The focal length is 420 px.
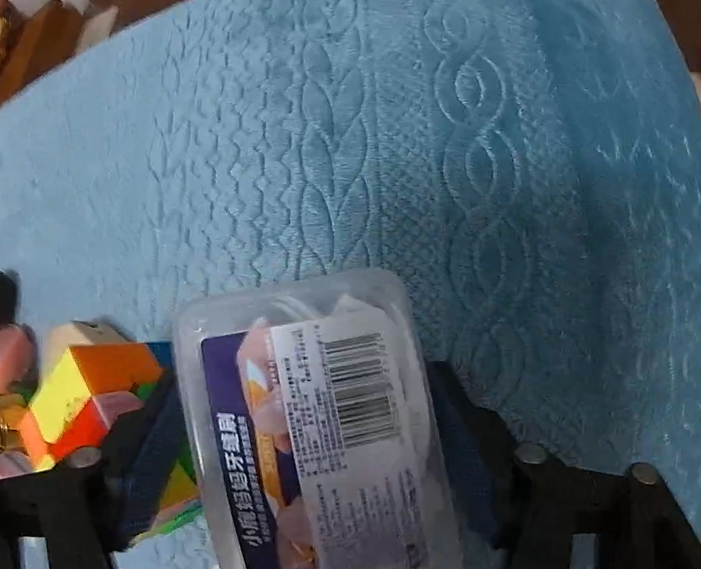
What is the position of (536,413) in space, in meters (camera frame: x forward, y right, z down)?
(0.108, 0.053, 0.037)

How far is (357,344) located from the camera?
0.313ft

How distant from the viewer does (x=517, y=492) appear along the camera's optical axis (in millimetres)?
72

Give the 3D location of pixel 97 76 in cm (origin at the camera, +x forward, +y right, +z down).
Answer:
(19.4, -14.8, -12.3)

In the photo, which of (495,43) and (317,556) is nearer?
(317,556)

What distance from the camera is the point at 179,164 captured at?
0.160m

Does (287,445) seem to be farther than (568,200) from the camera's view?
No

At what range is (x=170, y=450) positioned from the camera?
0.088 m

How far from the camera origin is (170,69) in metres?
0.171

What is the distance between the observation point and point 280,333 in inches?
3.70

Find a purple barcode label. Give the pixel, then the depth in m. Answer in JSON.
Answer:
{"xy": [324, 445], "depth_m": 0.089}

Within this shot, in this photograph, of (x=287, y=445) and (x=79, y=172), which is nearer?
(x=287, y=445)

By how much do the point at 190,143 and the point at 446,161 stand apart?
0.342ft

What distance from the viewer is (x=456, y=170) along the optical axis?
0.403 ft

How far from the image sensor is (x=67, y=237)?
0.182m

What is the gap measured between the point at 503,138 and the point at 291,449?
0.106 metres

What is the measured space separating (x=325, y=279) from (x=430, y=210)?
1.74 inches

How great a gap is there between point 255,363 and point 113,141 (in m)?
0.158
